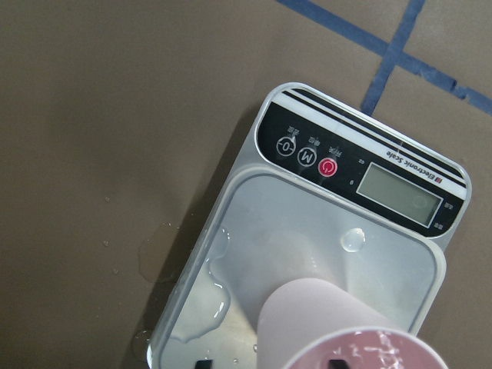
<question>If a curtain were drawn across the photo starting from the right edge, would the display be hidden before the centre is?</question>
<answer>Yes</answer>
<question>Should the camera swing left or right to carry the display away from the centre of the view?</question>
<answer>Left</answer>
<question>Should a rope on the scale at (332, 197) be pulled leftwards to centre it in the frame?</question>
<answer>Yes</answer>
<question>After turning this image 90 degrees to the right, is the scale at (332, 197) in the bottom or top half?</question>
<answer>Bottom</answer>
